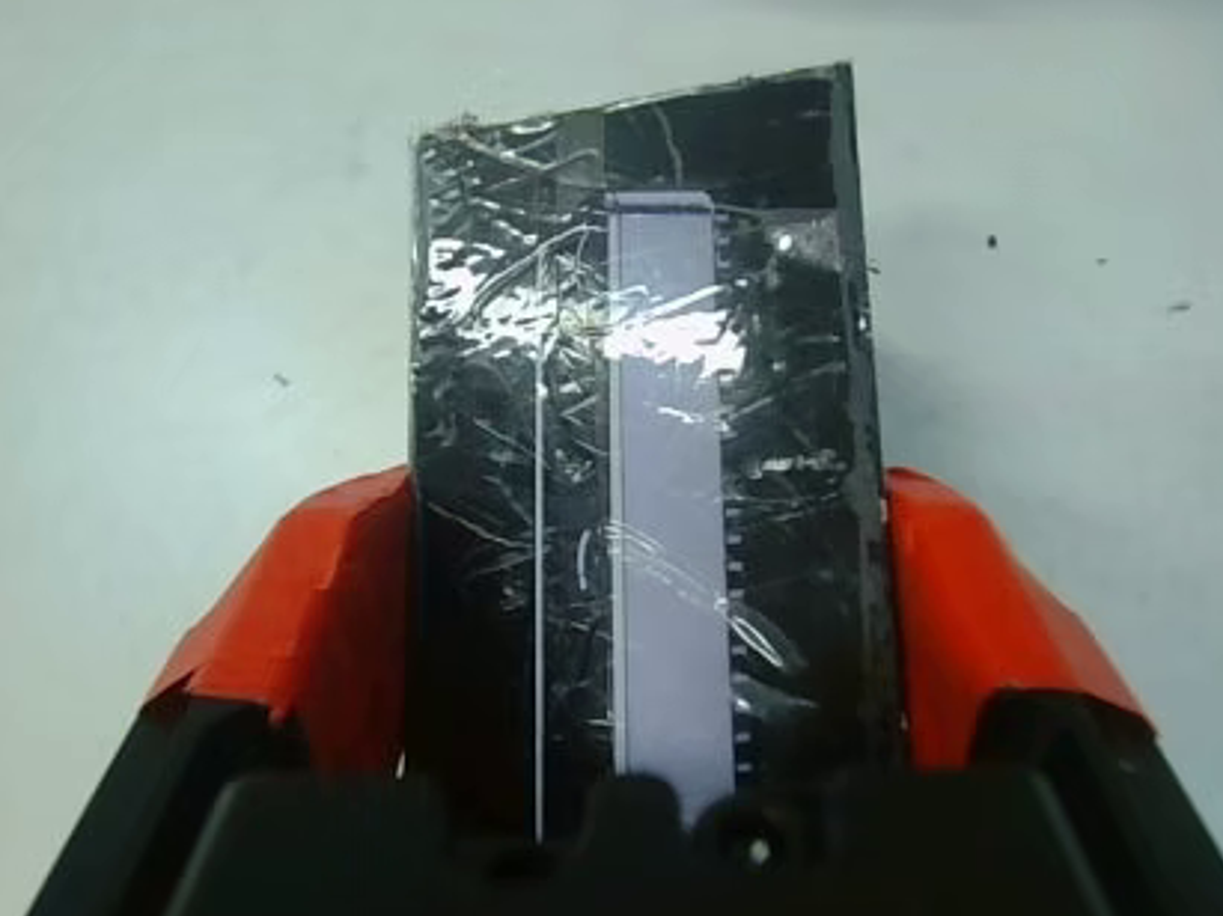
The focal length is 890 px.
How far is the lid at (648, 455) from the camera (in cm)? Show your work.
Real size ~ 5.7 cm
Edges: (415, 474), (875, 437)
Apparent size = sqrt((875 - 415)**2 + (474 - 437)**2) = 461 px
Depth = focal length * real size / apparent size = 890 * 5.7 / 461 = 11.0 cm
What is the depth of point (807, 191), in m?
0.112
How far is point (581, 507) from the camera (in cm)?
11.0
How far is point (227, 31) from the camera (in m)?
0.196
